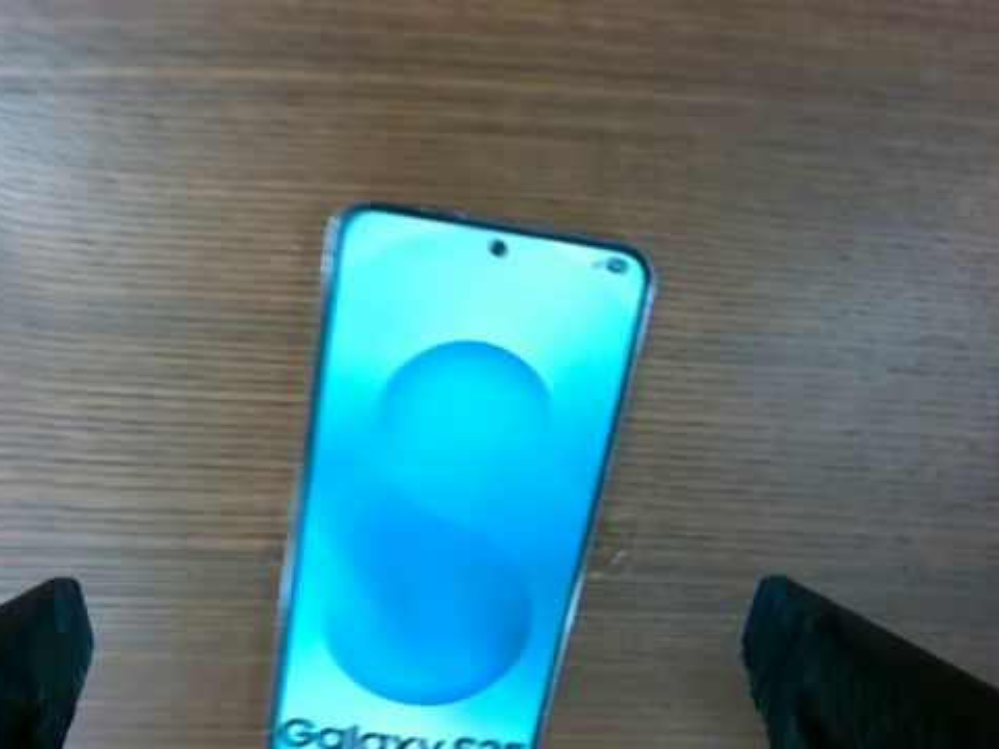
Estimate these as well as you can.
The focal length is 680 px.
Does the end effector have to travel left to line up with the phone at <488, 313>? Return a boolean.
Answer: False
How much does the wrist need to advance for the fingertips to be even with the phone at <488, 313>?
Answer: 7.2 centimetres
